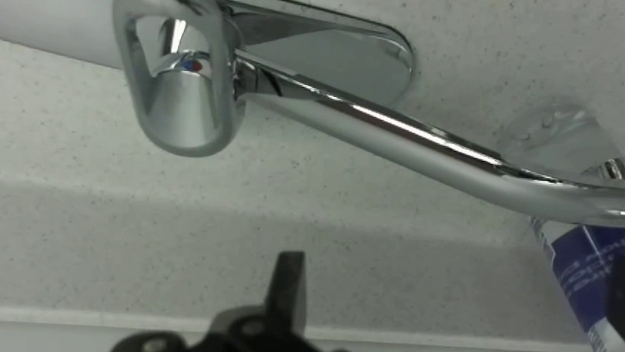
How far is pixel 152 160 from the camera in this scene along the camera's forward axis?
1.279 feet

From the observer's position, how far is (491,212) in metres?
0.46

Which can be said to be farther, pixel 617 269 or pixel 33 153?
pixel 33 153

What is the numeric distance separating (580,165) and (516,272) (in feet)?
0.47

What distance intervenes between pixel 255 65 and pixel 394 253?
218 mm

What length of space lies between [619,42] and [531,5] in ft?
0.24

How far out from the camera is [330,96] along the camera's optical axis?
0.903 ft

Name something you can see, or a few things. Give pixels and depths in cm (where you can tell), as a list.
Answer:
- clear water bottle (581, 273)
- nozzle (419, 149): 26.0 cm

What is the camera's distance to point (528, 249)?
1.641 ft

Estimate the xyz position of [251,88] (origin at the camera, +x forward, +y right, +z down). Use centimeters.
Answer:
(28.9, -3.1, -4.4)

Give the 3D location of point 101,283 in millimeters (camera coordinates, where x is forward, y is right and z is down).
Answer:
(349, -128, 65)

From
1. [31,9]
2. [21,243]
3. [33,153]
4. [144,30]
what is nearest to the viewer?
[144,30]

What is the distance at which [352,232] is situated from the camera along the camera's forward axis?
44.7 cm

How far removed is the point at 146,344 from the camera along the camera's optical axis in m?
0.11

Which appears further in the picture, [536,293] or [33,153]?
[536,293]

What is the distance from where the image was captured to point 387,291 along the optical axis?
0.41 metres

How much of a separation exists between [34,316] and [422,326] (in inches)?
9.71

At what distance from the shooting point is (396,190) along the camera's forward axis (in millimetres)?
433
